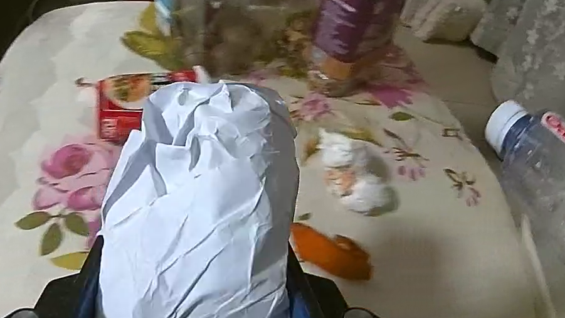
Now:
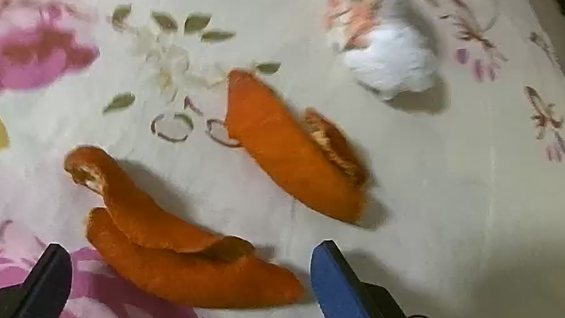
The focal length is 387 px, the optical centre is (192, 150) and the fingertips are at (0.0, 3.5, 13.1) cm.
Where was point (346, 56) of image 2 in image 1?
[342, 199]
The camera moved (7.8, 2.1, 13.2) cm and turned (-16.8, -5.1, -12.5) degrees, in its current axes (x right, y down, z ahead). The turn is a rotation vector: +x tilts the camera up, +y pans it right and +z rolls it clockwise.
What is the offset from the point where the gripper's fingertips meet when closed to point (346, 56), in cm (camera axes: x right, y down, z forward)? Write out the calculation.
In image 1: (342, 199)
Lens distortion: too large to triangulate
Depth: about 14.4 cm
Right of the camera: about 6.2 cm
Down from the camera: about -3.8 cm
Offset = (right, down, depth) - fingertips = (6.2, -3.8, 14.4) - (0.0, 3.5, 13.1) = (6.2, -7.3, 1.3) cm
Would closing now pinch that exact spot? no
